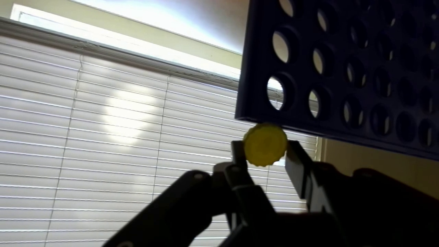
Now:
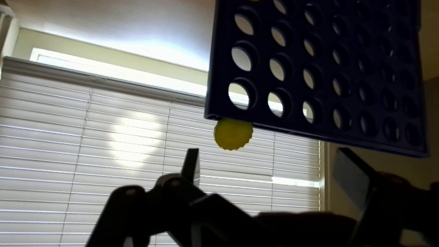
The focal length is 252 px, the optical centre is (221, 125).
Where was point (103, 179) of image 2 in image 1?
[95, 154]
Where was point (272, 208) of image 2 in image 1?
[266, 188]
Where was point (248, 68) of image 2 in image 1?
[286, 59]
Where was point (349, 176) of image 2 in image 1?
on the gripper
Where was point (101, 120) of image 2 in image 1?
[94, 92]
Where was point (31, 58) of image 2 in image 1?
[11, 16]
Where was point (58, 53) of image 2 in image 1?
[43, 12]
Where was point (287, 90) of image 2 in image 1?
[329, 88]
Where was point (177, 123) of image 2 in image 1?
[176, 98]
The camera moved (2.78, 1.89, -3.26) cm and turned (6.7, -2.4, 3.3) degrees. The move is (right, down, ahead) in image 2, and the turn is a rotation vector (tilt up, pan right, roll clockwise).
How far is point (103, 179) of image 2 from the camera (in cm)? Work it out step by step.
In image 1: (95, 154)
Lens distortion: small
Corrected for the turn = (95, 154) rotated by (-6.7, 2.4, -3.3) degrees = (108, 191)
Parallax in y = 191 - 179 = 12 px
Pixels from centre = 191 - 125 = 66 px
Depth = (focal length * move down - pixels from centre * move ahead) / parallax = (252 * 1.89 - 66 * (-3.26)) / 12 = (476.28 - (-215.16)) / 12 = 691.44 / 12 = 57.6 cm
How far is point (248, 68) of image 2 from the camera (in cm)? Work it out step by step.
In image 1: (286, 59)
Lens distortion: small
Corrected for the turn = (286, 59) rotated by (-6.7, 2.4, -3.3) degrees = (293, 85)
Parallax in x = 293 - 248 = 45 px
Pixels from centre = 293 - 221 = 72 px
Depth = (focal length * move right - pixels from centre * move ahead) / parallax = (252 * 2.78 - 72 * (-3.26)) / 45 = (700.56 - (-234.72)) / 45 = 935.28 / 45 = 20.8 cm
